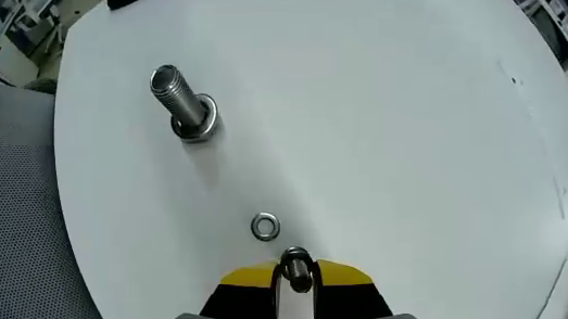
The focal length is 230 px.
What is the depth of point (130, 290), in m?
0.134
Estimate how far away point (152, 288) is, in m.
0.136
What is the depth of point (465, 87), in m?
0.187
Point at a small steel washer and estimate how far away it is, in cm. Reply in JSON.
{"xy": [264, 216], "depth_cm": 15.2}
